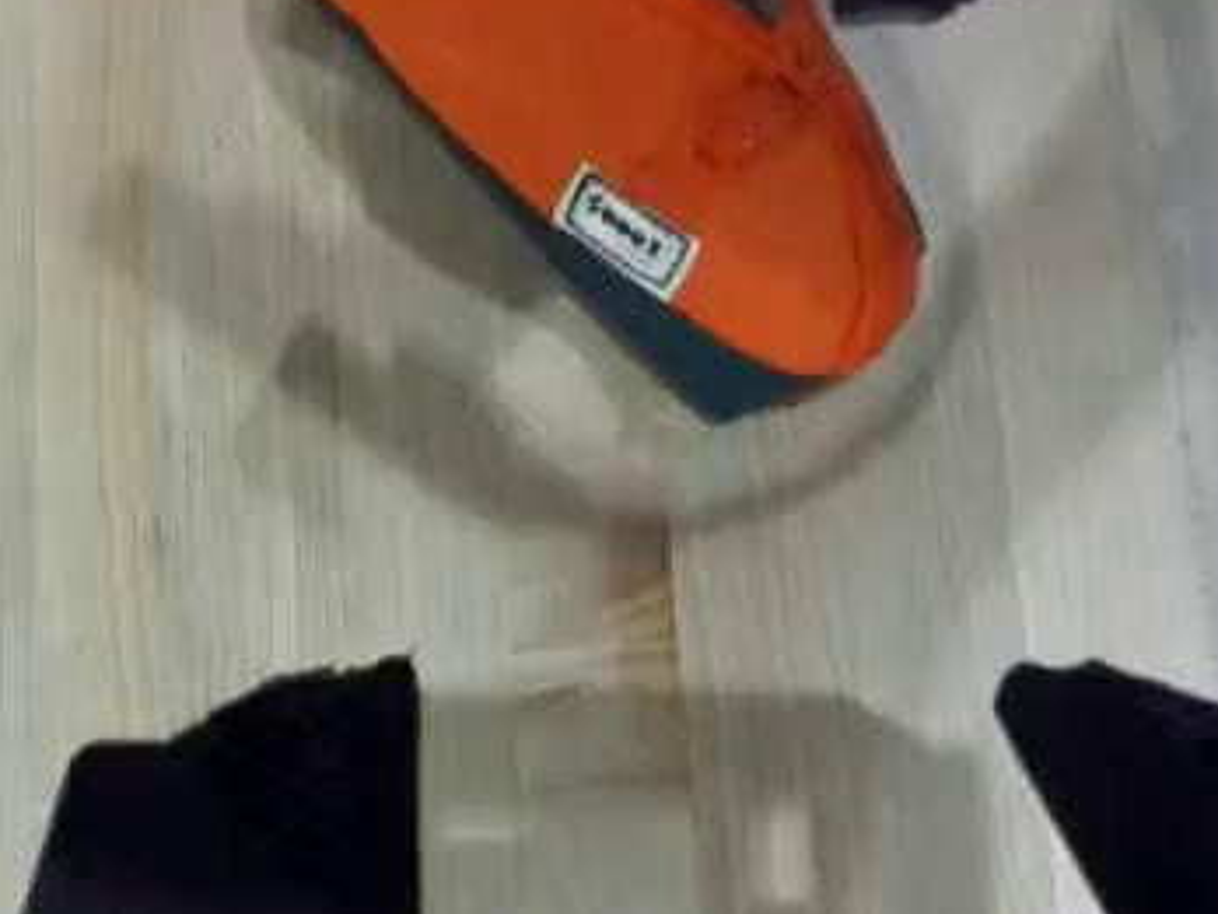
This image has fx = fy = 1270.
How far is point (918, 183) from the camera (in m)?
0.361
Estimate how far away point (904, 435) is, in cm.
35.2
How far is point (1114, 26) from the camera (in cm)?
36.1
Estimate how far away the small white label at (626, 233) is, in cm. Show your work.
True size ≈ 3.6 cm
Endpoints: (568, 193), (683, 272)
Apparent size = sqrt((683 - 568)^2 + (272 - 193)^2) = 140 px
Depth = focal length * true size / apparent size = 1270 * 3.6 / 140 = 32.7 cm
